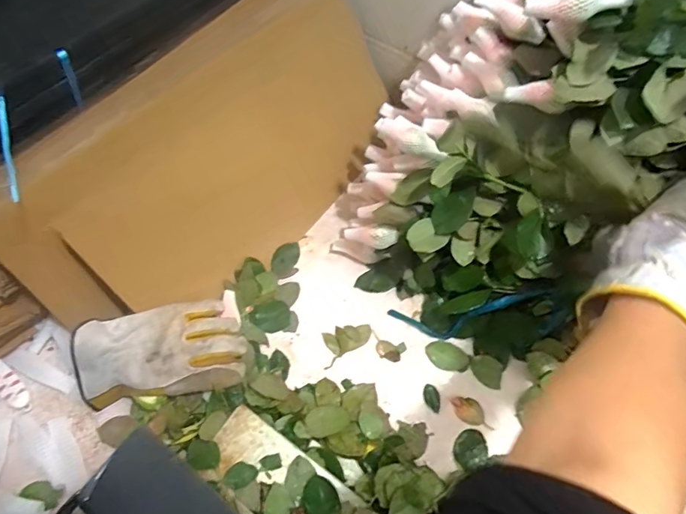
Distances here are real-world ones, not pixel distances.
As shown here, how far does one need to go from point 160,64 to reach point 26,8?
0.567 feet

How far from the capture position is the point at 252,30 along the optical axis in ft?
2.06

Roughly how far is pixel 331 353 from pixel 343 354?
0.01 metres

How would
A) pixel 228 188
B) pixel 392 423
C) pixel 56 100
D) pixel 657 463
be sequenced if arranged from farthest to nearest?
pixel 228 188 > pixel 392 423 > pixel 56 100 > pixel 657 463

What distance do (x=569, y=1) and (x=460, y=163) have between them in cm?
17.3

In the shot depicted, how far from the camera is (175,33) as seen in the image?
21.09 inches

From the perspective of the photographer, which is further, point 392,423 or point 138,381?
point 392,423

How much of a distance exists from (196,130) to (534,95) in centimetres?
39.9

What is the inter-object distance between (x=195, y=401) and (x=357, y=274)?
27.8 cm

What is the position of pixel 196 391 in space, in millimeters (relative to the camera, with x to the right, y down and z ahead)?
(-168, 154, 508)

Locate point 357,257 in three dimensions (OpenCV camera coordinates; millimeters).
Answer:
(18, 0, 665)

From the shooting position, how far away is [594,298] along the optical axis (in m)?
0.40

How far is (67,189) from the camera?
0.45 m

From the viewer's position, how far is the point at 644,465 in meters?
0.25

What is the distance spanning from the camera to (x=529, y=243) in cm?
53.0

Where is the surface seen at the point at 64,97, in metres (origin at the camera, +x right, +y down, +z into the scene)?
(-0.289, -0.166, 0.439)

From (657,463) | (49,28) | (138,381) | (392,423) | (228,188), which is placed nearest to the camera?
(657,463)

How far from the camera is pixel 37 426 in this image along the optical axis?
498 mm

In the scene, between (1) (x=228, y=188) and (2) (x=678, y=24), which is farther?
(1) (x=228, y=188)

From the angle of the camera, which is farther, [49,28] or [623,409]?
[49,28]

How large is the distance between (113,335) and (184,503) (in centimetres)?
25.7

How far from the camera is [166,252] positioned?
0.57m

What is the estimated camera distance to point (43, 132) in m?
0.43
